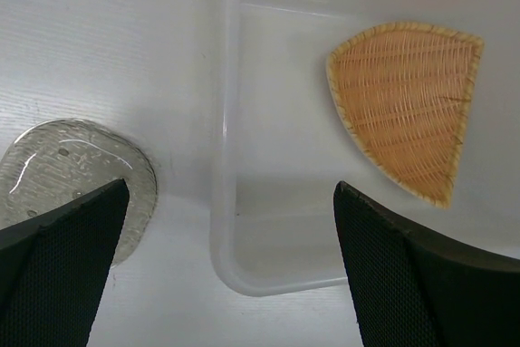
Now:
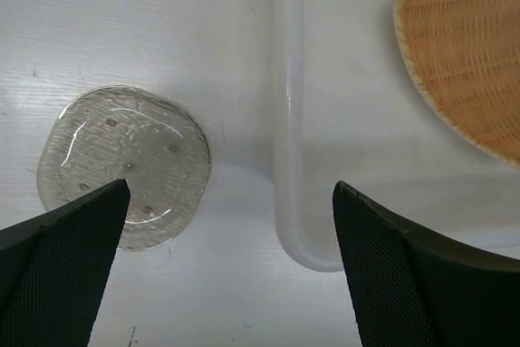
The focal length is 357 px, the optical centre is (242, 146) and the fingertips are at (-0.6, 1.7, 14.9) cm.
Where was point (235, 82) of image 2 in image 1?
[185, 117]
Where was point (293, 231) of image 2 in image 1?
[225, 253]
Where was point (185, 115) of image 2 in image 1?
[135, 148]
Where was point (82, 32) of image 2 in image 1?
[41, 66]
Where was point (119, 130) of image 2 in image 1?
[70, 159]
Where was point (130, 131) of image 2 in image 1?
[82, 161]
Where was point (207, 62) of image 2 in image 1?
[159, 99]
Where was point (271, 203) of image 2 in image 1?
[207, 229]
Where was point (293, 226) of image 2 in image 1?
[226, 248]
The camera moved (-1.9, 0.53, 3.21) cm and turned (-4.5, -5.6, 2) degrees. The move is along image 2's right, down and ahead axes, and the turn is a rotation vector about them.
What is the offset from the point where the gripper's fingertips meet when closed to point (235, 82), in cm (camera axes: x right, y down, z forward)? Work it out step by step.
Match in image 1: (185, 117)
Lens distortion: small, but the point shifts too little to triangulate reliably
Depth ~ 35.0 cm
Right of the camera = (x - centre x) * depth / focal length = (235 - 242) * 35.0 / 357 = -0.7 cm
Down from the camera = (y - centre y) * depth / focal length = (82 - 146) * 35.0 / 357 = -6.3 cm
From the fingertips = (right, down, depth) - fingertips = (-0.7, -6.3, 35.0) - (-0.6, 1.7, 14.9) = (-0.1, -8.0, 20.1) cm
Is that point where the fingertips would close? no
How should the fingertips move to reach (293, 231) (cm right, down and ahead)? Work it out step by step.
Match in image 1: (225, 253)
Lens distortion: small
Corrected for the turn = (225, 253) rotated by (4.5, 5.6, -2) degrees = (263, 223)
Shift in x = 263 - 293 = -30 px
Pixels from centre = 263 - 242 = 21 px
Depth = (focal length * move right - pixels from centre * move ahead) / shift = (357 * (-1.9) - 21 * 3.21) / (-30) = (-678.3 - 67.41) / (-30) = -745.71 / (-30) = 24.9 cm
Right of the camera = (x - centre x) * depth / focal length = (293 - 242) * 24.9 / 357 = 3.6 cm
Down from the camera = (y - centre y) * depth / focal length = (231 - 146) * 24.9 / 357 = 5.9 cm
From the fingertips = (right, down, depth) - fingertips = (3.6, 5.9, 24.9) - (-0.6, 1.7, 14.9) = (4.2, 4.2, 10.0) cm
Is that point where the fingertips would close? no
